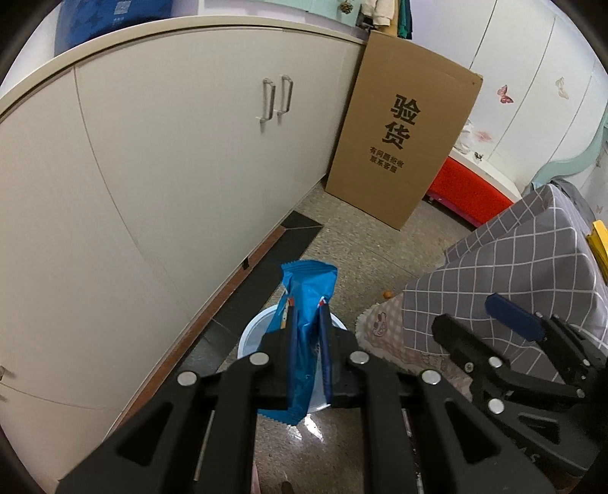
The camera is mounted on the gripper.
the surface at (270, 250) vs the surface at (368, 436) nearer: surface at (368, 436)
nearest pick (the surface at (143, 293), the surface at (131, 236)): surface at (131, 236)
the surface at (281, 406) distance from lens (m): 0.064
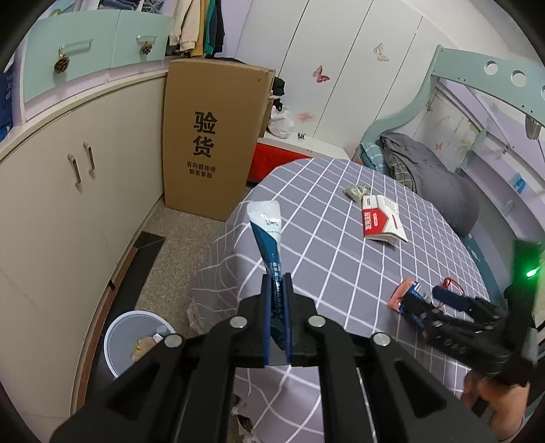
the surface at (384, 287) vs the surface at (262, 63) nearer: surface at (384, 287)
nearest pick (the surface at (268, 408), the surface at (274, 196)): surface at (268, 408)
the surface at (253, 48) distance from lens (m): 1.028
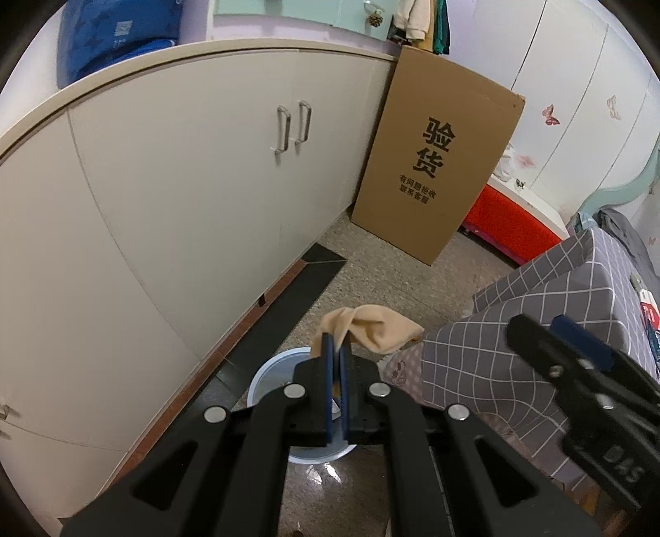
the surface at (278, 64) vs the surface at (328, 398) nearer: surface at (328, 398)
nearest pick (the surface at (521, 319), the surface at (375, 423)): surface at (375, 423)
the surface at (259, 117) distance from lens (m): 0.358
